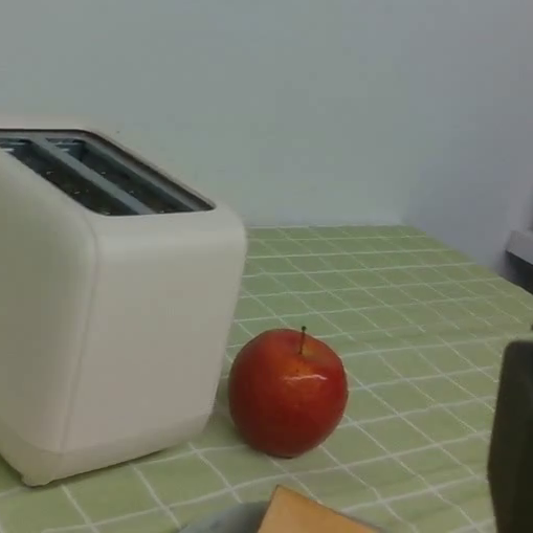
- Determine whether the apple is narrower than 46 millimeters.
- no
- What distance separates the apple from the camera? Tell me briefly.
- The apple sits 604 millimeters from the camera.
